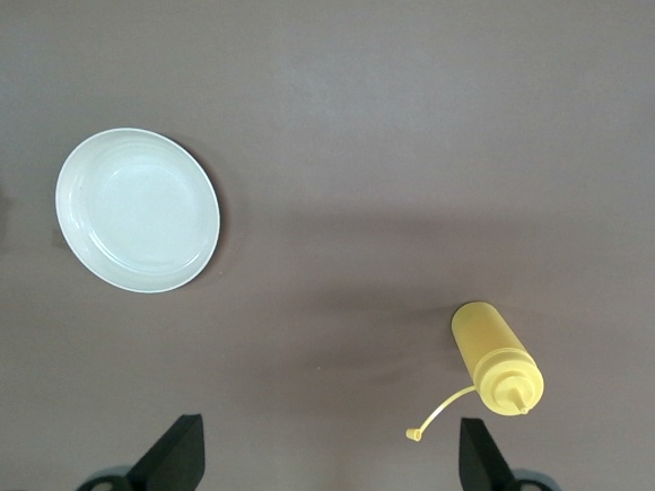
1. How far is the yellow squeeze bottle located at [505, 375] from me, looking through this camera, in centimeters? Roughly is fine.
Around 41 cm
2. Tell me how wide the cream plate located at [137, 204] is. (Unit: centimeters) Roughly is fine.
Around 20 cm
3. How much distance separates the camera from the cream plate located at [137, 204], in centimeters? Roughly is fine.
Around 54 cm
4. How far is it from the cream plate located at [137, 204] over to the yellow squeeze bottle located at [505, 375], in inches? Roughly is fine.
Around 19 in
